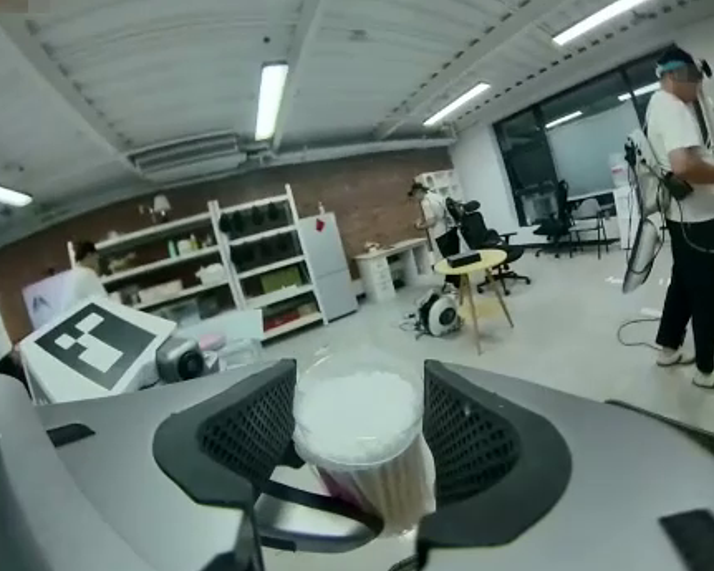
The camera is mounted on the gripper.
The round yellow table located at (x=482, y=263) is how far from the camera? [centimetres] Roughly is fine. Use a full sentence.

Looking through the camera, the round yellow table located at (x=482, y=263) is about 176 centimetres away.

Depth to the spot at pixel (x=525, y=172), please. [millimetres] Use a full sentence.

The spot at pixel (x=525, y=172) is at a depth of 3936 millimetres.

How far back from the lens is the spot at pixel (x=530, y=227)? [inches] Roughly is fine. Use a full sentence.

The camera sees the spot at pixel (x=530, y=227) at a depth of 159 inches.

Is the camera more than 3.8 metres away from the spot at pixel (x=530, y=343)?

No

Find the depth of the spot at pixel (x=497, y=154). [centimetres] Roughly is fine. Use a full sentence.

The camera sees the spot at pixel (x=497, y=154) at a depth of 406 centimetres.

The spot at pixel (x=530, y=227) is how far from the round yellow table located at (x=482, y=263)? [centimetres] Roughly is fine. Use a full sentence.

Measured point to point, the round yellow table located at (x=482, y=263) and the spot at pixel (x=530, y=227) are 337 centimetres apart.

